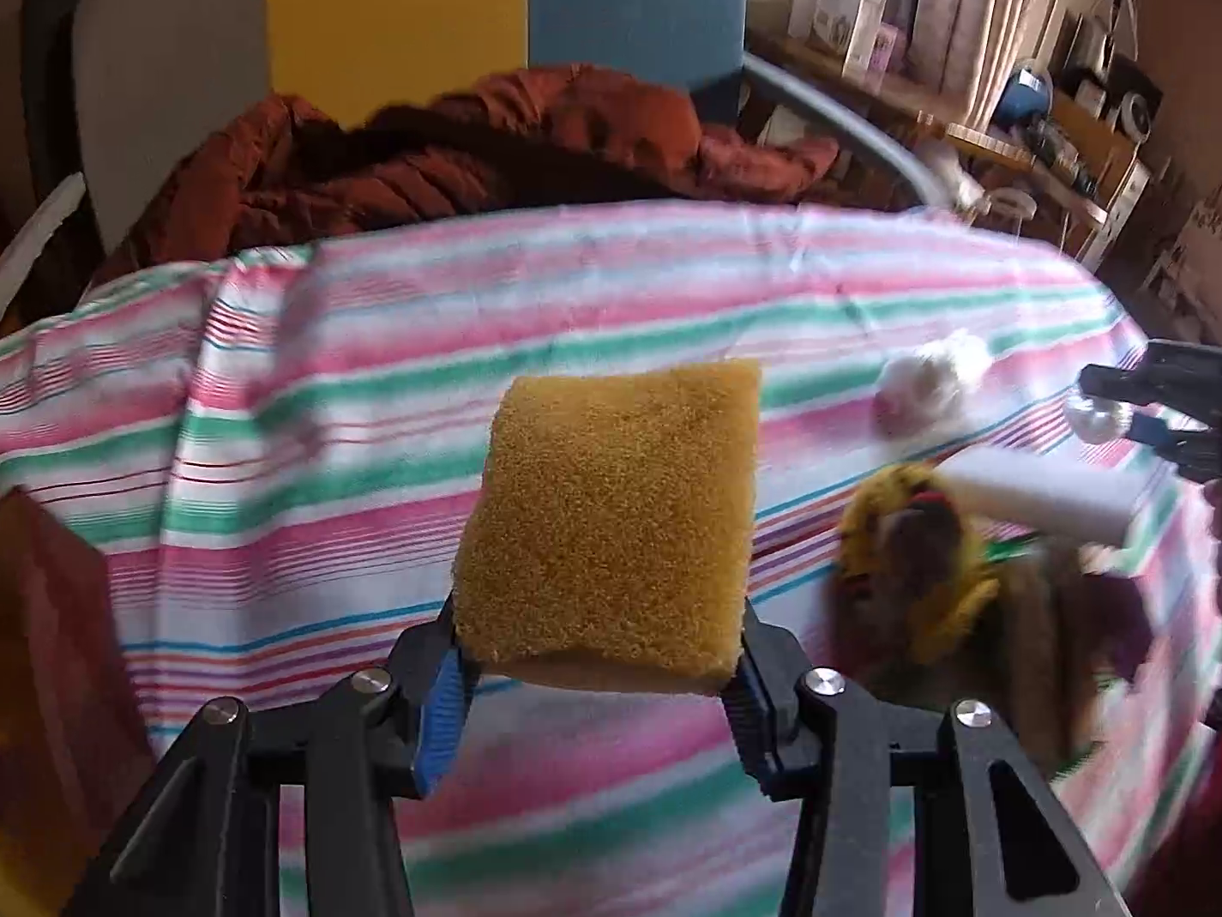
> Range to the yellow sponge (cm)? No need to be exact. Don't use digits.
Nine centimetres
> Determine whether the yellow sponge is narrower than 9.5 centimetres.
Yes
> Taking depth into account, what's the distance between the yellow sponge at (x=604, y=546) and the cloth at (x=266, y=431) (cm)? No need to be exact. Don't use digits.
Eighteen centimetres
